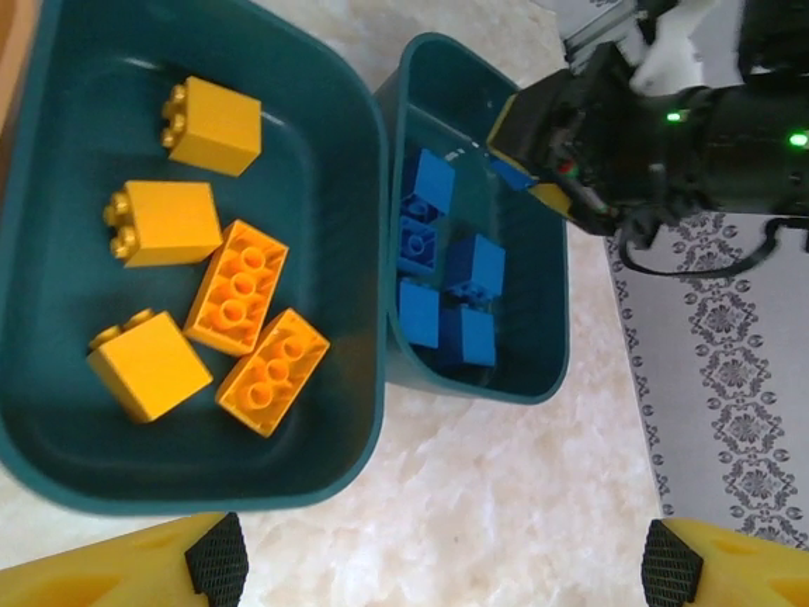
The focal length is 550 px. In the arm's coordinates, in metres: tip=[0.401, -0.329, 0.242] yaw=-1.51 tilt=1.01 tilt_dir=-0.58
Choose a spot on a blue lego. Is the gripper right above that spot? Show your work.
Blue lego: pixel (475, 260)
Going straight down, the gripper lands at: (103, 518)
Gap right in the picture ≈ 0.199 m
Gap up in the picture ≈ 0.177 m
Picture right, in the arm's axes = (cos(yaw), sin(yaw)) = (cos(-1.51), sin(-1.51)) = (0.061, -0.998)
Picture up, in the arm's axes = (-sin(yaw), cos(yaw)) = (0.998, 0.061)
Move = gap right · picture right + gap up · picture up = 0.199 · (0.061, -0.998) + 0.177 · (0.998, 0.061) = (0.189, -0.188) m
New position = tip + move = (0.401, -0.329) + (0.189, -0.188) = (0.590, -0.517) m
Length of the move = √(0.189² + (-0.188)²) = 0.267 m
Lined up (within 0.02 m)? 0.267 ≥ 0.02, so no
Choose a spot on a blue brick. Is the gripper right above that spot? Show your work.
Blue brick: pixel (467, 329)
Going straight down, the gripper lands at: (103, 518)
Gap right in the picture ≈ 0.193 m
Gap up in the picture ≈ 0.125 m
Picture right, in the arm's axes = (cos(yaw), sin(yaw)) = (cos(-1.51), sin(-1.51)) = (0.061, -0.998)
Picture up, in the arm's axes = (-sin(yaw), cos(yaw)) = (0.998, 0.061)
Move = gap right · picture right + gap up · picture up = 0.193 · (0.061, -0.998) + 0.125 · (0.998, 0.061) = (0.137, -0.185) m
New position = tip + move = (0.401, -0.329) + (0.137, -0.185) = (0.538, -0.514) m
Length of the move = √(0.137² + (-0.185)²) = 0.230 m
Lined up (within 0.02 m)? 0.230 ≥ 0.02, so no
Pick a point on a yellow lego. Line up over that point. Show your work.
Yellow lego: pixel (214, 132)
Going straight down, the gripper lands at: (103, 518)
Gap right in the picture ≈ 0.009 m
Gap up in the picture ≈ 0.189 m
Picture right, in the arm's axes = (cos(yaw), sin(yaw)) = (cos(-1.51), sin(-1.51)) = (0.061, -0.998)
Picture up, in the arm's axes = (-sin(yaw), cos(yaw)) = (0.998, 0.061)
Move = gap right · picture right + gap up · picture up = 0.009 · (0.061, -0.998) + 0.189 · (0.998, 0.061) = (0.189, 0.003) m
New position = tip + move = (0.401, -0.329) + (0.189, 0.003) = (0.590, -0.326) m
Length of the move = √(0.189² + 0.003²) = 0.189 m
Already lined up (within 0.02 m)? 0.189 ≥ 0.02, so no
